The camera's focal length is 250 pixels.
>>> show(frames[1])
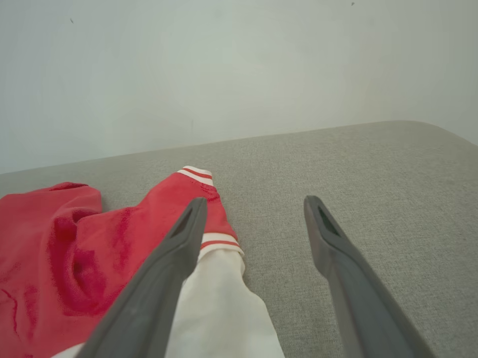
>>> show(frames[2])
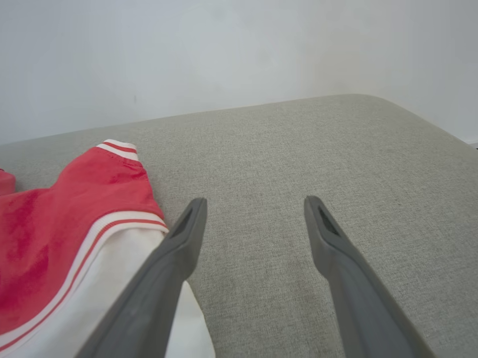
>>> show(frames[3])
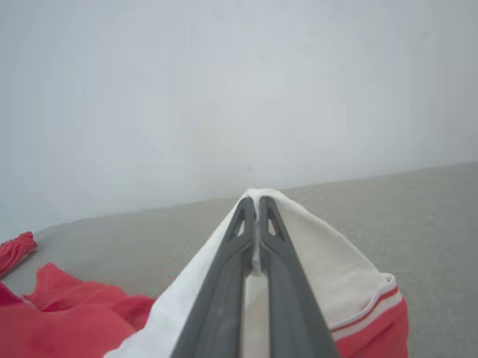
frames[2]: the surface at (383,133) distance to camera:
29.6cm
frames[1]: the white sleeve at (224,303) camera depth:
15.6cm
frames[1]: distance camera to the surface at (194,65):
55.8cm
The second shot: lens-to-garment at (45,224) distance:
16.9cm
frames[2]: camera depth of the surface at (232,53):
53.9cm
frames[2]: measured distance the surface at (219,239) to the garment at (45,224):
11.5cm
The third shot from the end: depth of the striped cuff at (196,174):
24.7cm
